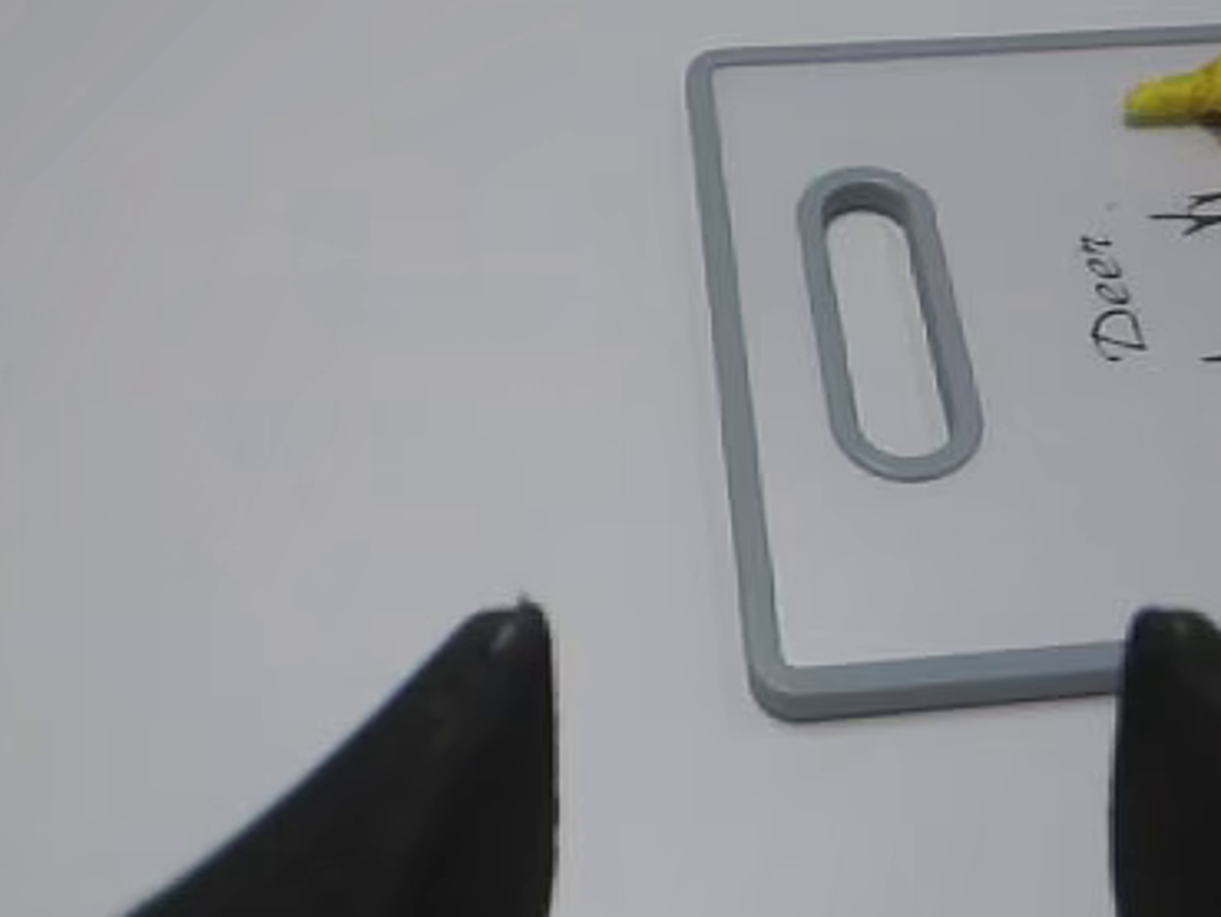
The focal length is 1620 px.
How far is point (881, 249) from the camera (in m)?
0.474
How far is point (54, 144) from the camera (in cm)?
49.8
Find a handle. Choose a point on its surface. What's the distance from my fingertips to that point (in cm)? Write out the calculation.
Where the fingertips would meet: pixel (831, 741), depth ≈ 12.0 cm
Handle: pixel (871, 190), depth ≈ 48.5 cm
Forward = object depth − fingertip depth = 48.5 − 12.0 = 36.5 cm
Right of the fingertips ≈ 1.9 cm
Down from the fingertips ≈ -6.6 cm
Distance = √(forward² + right² + down²) = √(36.5² + 1.9² + (-6.6)²) = 37.1 cm
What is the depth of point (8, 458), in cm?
42.1
